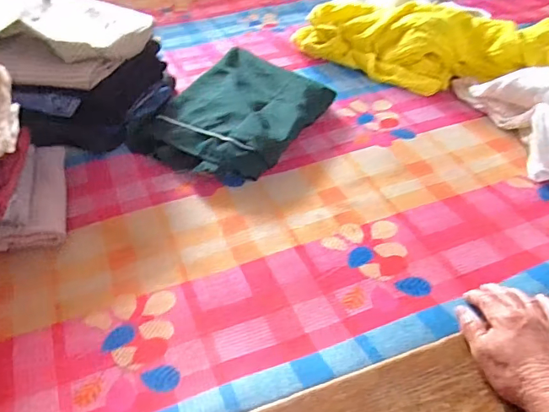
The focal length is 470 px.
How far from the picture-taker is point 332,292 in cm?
60.0

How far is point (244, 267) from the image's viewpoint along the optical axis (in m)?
0.627

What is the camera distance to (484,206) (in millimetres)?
727

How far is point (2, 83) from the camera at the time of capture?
2.043 feet

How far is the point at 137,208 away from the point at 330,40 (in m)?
0.595

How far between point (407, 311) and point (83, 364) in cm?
38.3

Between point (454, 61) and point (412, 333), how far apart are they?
65.0cm

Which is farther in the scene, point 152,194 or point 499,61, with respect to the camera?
point 499,61

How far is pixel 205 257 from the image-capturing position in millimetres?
637

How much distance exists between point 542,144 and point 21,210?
0.779 m

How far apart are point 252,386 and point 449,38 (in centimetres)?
81.8

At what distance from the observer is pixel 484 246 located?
66.4cm

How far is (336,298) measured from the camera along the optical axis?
59.3cm

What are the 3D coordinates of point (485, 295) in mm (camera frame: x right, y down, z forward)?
(232, 99, 557)

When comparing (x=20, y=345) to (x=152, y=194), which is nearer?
(x=20, y=345)

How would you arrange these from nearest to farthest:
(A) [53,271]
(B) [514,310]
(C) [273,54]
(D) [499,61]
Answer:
(B) [514,310], (A) [53,271], (D) [499,61], (C) [273,54]

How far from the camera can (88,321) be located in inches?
22.08

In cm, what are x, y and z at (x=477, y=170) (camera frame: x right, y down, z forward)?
(32.2, -5.7, 80.0)

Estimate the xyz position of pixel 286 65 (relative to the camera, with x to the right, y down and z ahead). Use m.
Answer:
(0.022, -0.306, 1.034)

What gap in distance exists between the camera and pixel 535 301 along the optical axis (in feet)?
1.831

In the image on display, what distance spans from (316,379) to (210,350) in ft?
0.401

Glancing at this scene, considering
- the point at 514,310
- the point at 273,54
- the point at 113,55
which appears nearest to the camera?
the point at 514,310
